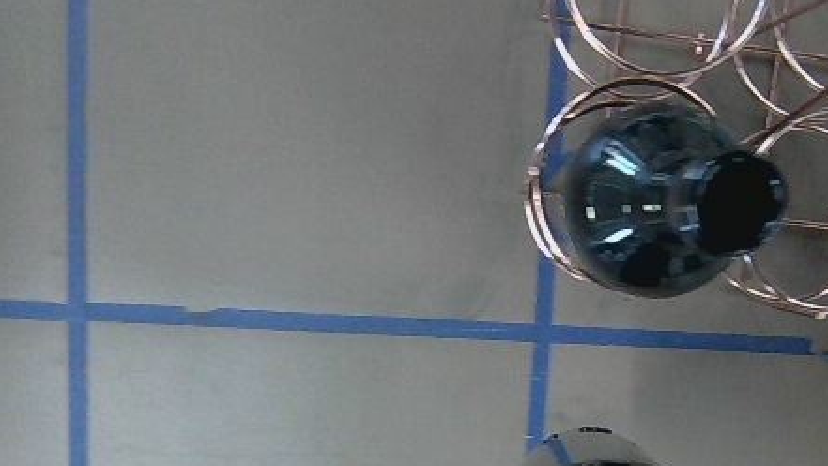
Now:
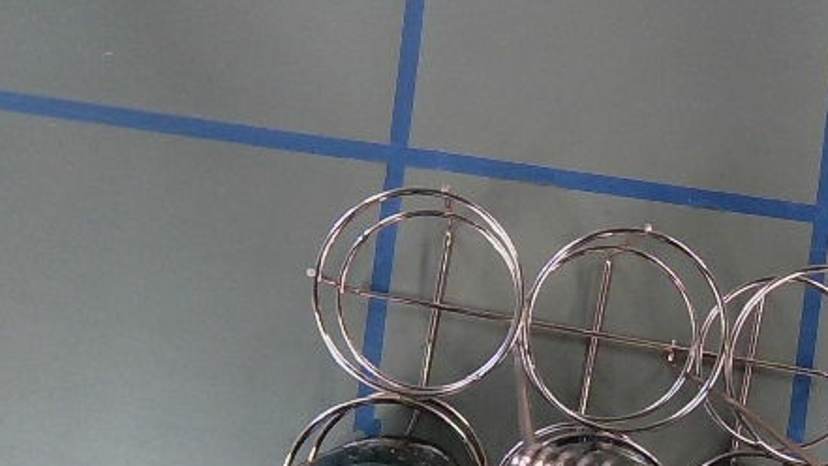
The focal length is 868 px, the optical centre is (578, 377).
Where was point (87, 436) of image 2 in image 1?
[277, 187]
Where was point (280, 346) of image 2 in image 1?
[464, 82]
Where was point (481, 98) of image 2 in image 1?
out of view
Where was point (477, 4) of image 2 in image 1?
out of view
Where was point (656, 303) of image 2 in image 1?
out of view
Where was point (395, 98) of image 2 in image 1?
out of view
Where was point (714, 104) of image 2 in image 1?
out of view
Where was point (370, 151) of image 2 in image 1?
out of view
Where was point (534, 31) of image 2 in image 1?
out of view
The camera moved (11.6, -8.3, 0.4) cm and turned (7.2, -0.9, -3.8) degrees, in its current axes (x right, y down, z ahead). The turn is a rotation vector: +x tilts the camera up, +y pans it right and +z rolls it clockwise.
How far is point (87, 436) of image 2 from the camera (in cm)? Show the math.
Match in image 1: (277, 187)
Lens distortion: small
Without the rotation = (277, 187) rotated by (-7.2, 0.9, 3.8) degrees = (307, 281)
Shift in x = 307 - 87 = 220 px
Pixels from centre = 307 - 578 = -271 px
Depth = (focal length * move right - pixels from centre * move ahead) / shift = (868 * 11.6 - (-271) * 0.4) / 220 = (10068.8 - (-108.4)) / 220 = 10177.2 / 220 = 46.3 cm
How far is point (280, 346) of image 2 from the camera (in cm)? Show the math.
Match in image 1: (464, 82)
Lens distortion: small
Without the rotation = (464, 82) rotated by (-7.2, 0.9, 3.8) degrees = (497, 193)
Shift in x = 497 - 280 = 217 px
Pixels from centre = 497 - 578 = -81 px
Depth = (focal length * move right - pixels from centre * move ahead) / shift = (868 * 11.6 - (-81) * 0.4) / 217 = (10068.8 - (-32.4)) / 217 = 10101.2 / 217 = 46.5 cm
